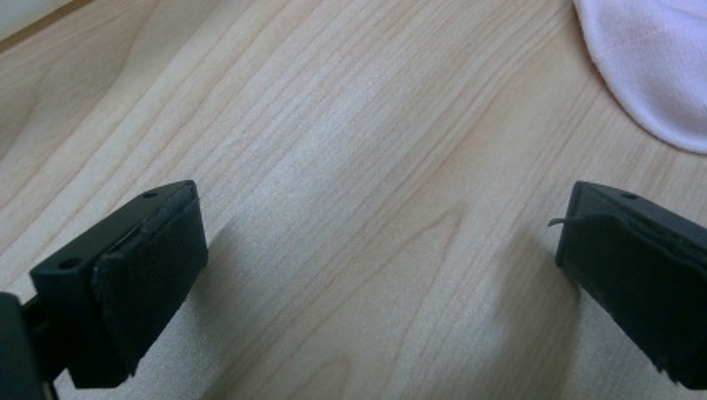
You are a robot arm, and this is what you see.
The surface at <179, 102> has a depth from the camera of 4.5 in.
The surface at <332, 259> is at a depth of 3.7 in.
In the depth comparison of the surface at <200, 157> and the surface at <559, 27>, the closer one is the surface at <200, 157>.
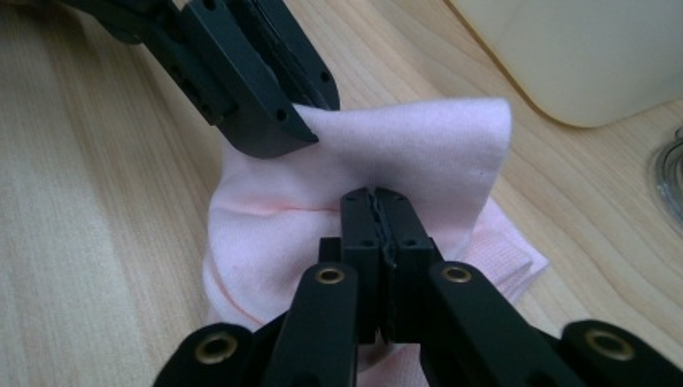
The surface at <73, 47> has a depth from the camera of 5.6 in.
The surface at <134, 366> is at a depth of 3.8 in.
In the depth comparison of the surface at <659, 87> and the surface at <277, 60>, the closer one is the surface at <277, 60>.
